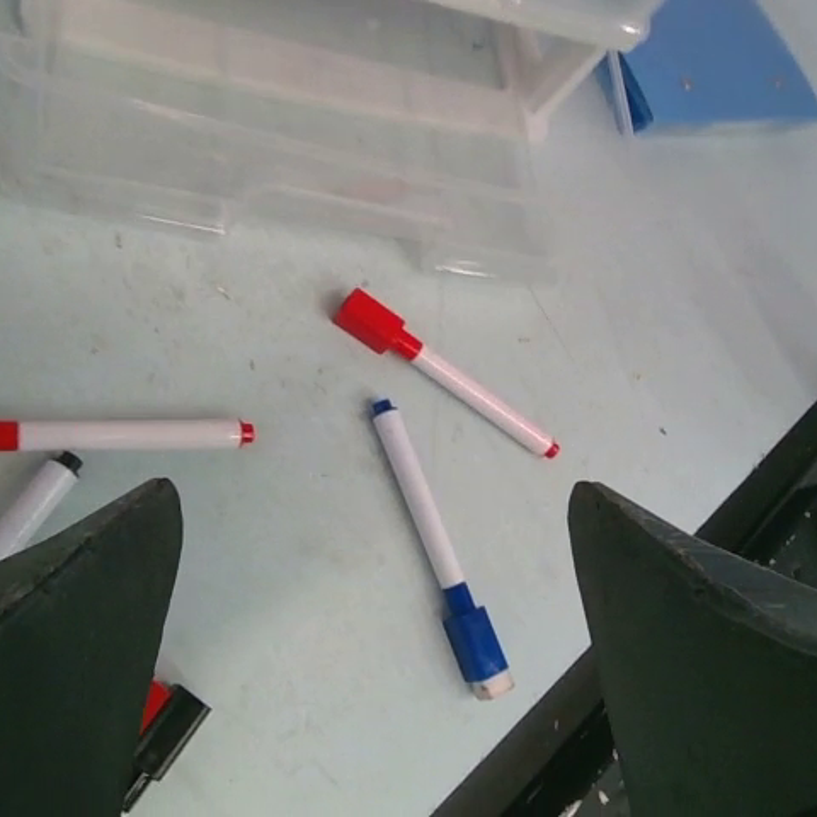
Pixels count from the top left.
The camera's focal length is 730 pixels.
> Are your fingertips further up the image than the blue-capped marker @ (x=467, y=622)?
Yes.
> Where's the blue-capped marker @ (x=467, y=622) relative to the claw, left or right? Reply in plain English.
Right, no doubt.
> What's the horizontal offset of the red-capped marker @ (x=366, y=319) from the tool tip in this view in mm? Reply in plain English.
2 mm to the left, roughly.
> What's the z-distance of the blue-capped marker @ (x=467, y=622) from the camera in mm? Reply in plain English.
About 254 mm from the camera.
